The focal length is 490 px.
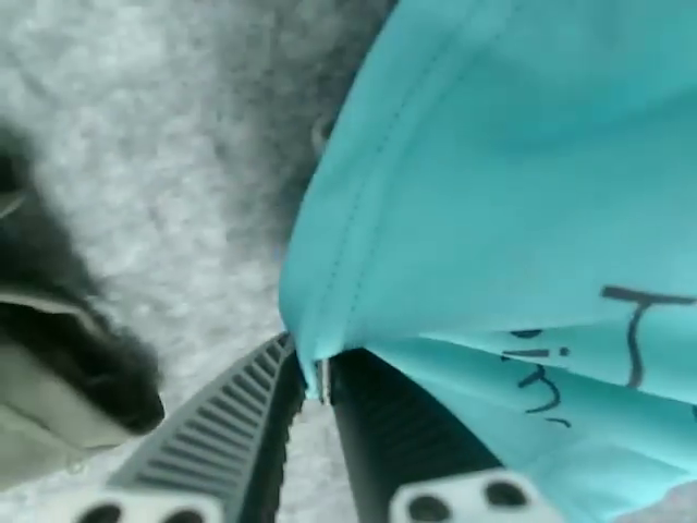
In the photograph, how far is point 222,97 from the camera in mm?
119

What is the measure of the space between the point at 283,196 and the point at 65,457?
105 mm

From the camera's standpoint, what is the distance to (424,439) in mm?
92

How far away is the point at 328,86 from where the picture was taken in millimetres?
121

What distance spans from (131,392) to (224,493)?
0.095 metres

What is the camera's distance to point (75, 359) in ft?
0.491

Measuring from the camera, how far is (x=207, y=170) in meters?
0.129

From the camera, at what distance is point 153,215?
135 millimetres

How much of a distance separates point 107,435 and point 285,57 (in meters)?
0.123

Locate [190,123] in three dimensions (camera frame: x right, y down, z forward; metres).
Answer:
(-0.037, -0.033, 0.122)

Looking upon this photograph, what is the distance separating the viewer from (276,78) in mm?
118

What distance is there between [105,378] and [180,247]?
5.1 centimetres

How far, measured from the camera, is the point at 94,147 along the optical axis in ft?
0.405

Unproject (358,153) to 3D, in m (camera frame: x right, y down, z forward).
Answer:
(0.005, -0.025, 0.115)

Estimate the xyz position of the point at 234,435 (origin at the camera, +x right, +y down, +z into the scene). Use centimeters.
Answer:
(-1.9, 3.3, 9.2)

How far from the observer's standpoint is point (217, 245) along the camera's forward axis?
0.143 m

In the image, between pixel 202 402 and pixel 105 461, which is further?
pixel 105 461

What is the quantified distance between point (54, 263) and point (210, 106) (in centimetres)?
6.6

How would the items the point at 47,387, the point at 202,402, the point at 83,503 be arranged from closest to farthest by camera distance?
1. the point at 83,503
2. the point at 202,402
3. the point at 47,387

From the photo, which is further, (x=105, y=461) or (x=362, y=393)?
(x=105, y=461)

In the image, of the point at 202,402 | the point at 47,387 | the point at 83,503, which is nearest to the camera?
the point at 83,503

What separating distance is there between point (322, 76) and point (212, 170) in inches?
1.46

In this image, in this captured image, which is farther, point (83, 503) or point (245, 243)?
point (245, 243)
